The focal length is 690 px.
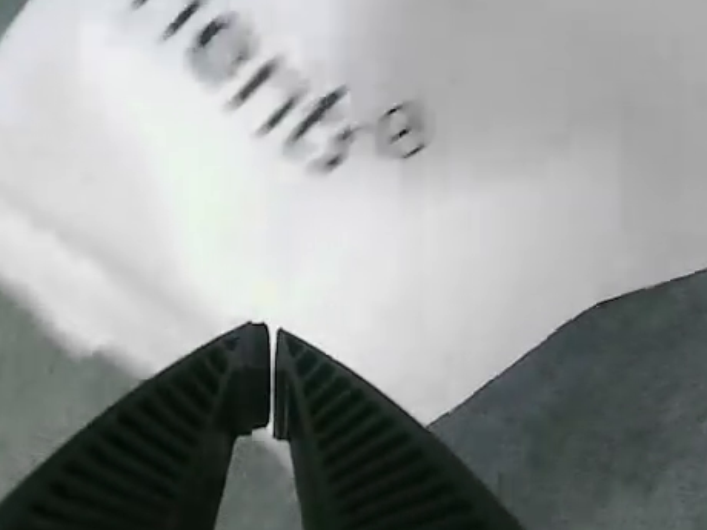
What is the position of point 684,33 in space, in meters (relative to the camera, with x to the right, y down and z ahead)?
(0.082, -0.058, 0.176)

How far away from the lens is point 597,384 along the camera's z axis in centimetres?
21.8

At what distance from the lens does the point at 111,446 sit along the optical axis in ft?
0.32

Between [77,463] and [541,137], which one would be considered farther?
[541,137]

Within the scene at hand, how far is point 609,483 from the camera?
0.23 meters

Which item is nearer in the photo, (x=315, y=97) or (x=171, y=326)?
(x=315, y=97)

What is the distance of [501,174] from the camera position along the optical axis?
0.19 meters

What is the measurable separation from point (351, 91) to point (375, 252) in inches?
1.83

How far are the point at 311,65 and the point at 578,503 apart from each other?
166mm

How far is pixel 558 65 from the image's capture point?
17.7 centimetres

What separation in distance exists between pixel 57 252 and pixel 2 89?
0.154ft

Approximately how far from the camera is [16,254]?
19.4cm

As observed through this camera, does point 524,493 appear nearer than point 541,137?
No

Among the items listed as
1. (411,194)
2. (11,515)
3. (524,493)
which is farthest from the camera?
(524,493)

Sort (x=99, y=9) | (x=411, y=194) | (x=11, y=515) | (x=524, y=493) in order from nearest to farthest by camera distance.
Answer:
(x=11, y=515) < (x=99, y=9) < (x=411, y=194) < (x=524, y=493)

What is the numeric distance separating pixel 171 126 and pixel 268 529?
138mm

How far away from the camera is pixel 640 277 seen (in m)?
0.20

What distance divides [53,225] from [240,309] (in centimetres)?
5.8

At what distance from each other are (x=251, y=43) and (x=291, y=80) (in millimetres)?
14

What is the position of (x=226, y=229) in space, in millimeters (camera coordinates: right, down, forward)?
(-36, -10, 193)

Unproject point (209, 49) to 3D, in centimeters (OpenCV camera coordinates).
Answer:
(-3.7, -5.5, 17.3)

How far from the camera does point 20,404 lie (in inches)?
8.44

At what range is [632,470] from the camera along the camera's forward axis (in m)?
0.23
